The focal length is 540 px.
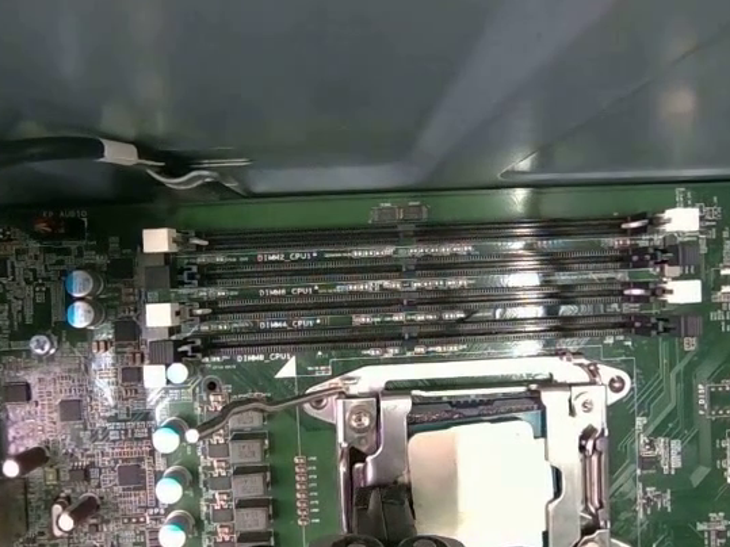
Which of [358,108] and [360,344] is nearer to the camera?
[358,108]

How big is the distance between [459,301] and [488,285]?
0.010 metres

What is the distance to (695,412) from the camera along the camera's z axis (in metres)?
0.174

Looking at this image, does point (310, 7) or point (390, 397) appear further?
point (390, 397)

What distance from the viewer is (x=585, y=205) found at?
0.560 ft

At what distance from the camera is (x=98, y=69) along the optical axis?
8.3 cm

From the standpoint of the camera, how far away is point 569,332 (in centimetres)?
17.0

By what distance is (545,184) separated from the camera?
0.558 feet

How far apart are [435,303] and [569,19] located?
10.4cm

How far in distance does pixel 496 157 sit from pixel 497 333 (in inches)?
2.21

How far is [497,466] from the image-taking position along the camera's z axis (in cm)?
16.1

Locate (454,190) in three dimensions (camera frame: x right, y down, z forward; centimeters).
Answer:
(2.8, -2.6, 16.9)

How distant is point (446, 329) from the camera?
0.167 m

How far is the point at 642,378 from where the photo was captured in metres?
0.173

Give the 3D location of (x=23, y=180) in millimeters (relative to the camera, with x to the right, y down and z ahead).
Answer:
(-82, -22, 126)

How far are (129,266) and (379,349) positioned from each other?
81mm

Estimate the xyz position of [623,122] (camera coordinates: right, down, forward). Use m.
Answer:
(0.054, -0.032, 0.116)

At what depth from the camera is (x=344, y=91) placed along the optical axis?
3.79 inches

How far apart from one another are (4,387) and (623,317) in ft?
0.632

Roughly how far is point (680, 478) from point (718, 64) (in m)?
0.141

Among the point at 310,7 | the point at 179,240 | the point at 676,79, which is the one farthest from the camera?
the point at 179,240

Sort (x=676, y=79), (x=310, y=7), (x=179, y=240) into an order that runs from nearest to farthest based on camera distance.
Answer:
(x=310, y=7) → (x=676, y=79) → (x=179, y=240)

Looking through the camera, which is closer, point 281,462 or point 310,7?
point 310,7
